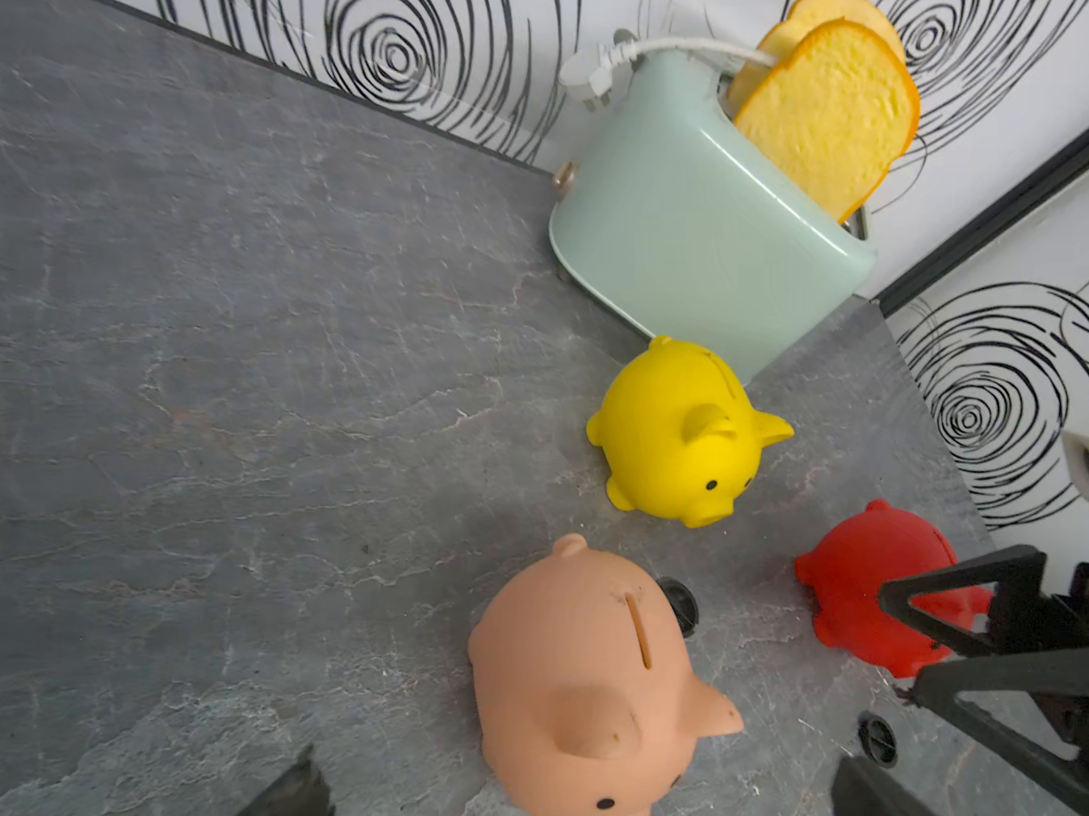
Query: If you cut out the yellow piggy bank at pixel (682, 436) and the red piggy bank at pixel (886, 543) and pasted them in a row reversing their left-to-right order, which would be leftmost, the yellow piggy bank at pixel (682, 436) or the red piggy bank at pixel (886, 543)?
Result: the red piggy bank
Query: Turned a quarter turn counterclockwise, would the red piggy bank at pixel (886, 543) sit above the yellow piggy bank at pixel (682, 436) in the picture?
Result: yes
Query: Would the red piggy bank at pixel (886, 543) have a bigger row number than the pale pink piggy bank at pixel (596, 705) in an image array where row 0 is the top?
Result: no
